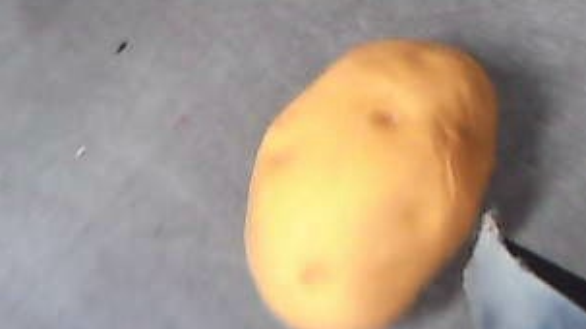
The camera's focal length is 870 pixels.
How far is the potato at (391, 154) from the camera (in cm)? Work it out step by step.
Physical span ≈ 9.3 cm
Opposite edges: (267, 302), (473, 58)
Apparent span = √((473 − 267)² + (302 − 58)²) = 319 px
Distance from the camera = focal length × physical span / apparent span = 870 × 9.3 / 319 = 25.4 cm
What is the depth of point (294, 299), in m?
0.250
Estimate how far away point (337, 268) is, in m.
0.241
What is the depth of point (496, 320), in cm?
10.4
